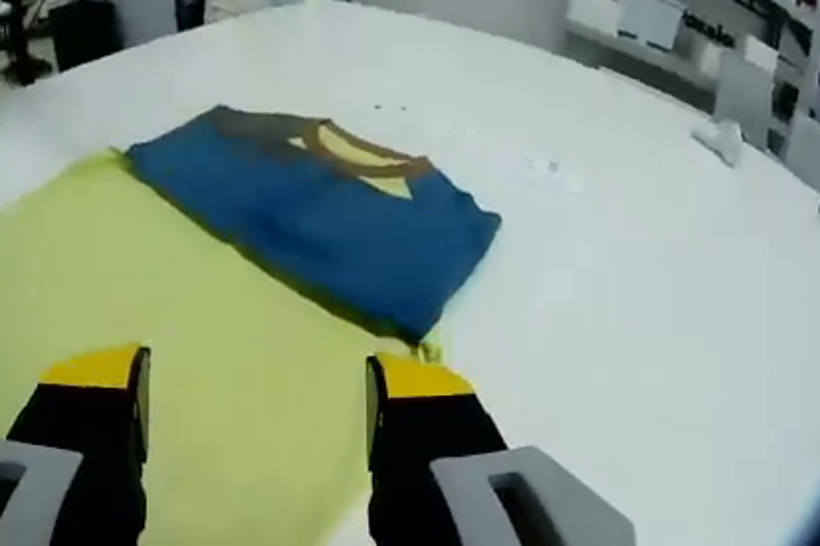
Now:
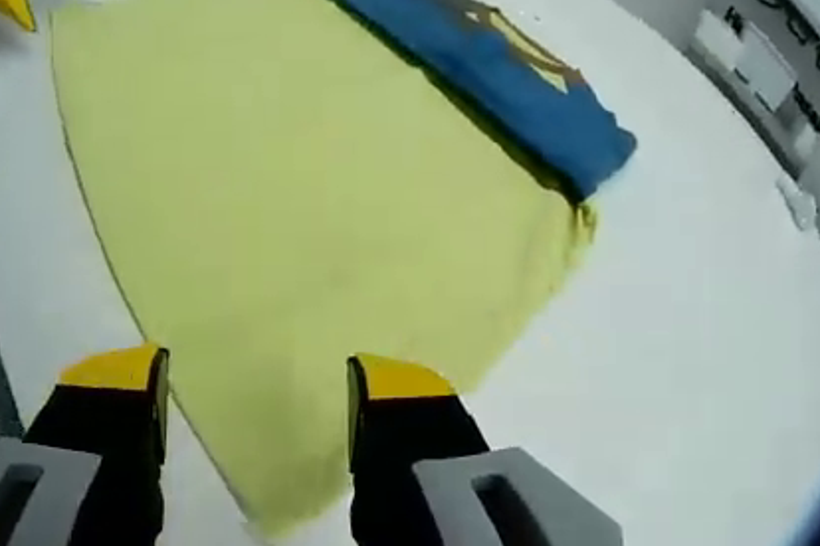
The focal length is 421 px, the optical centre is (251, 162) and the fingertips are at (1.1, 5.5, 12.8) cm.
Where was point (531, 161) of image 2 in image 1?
[359, 315]
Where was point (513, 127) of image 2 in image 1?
[332, 285]
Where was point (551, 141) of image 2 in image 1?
[380, 281]
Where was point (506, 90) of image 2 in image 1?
[329, 233]
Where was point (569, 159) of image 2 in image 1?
[402, 296]
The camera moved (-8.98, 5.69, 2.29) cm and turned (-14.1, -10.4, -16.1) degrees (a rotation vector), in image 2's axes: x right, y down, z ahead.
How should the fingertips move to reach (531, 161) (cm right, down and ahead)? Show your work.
In image 1: (359, 315)
Lens distortion: too large to triangulate
Depth by eye ≈ 23.4 cm
Right of the camera ≈ 18.6 cm
Down from the camera ≈ -0.1 cm
From the fingertips = (right, down, depth) − fingertips = (18.6, -0.1, 23.4) − (1.1, 5.5, 12.8) = (17.5, -5.6, 10.6) cm
Between the fingers? no
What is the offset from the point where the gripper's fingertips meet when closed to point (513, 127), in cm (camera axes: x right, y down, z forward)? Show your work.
In image 1: (332, 285)
Lens distortion: too large to triangulate
Depth by eye ≈ 24.0 cm
Right of the camera ≈ 17.5 cm
Down from the camera ≈ -2.3 cm
From the fingertips = (right, down, depth) − fingertips = (17.5, -2.3, 24.0) − (1.1, 5.5, 12.8) = (16.4, -7.8, 11.2) cm
Between the fingers? no
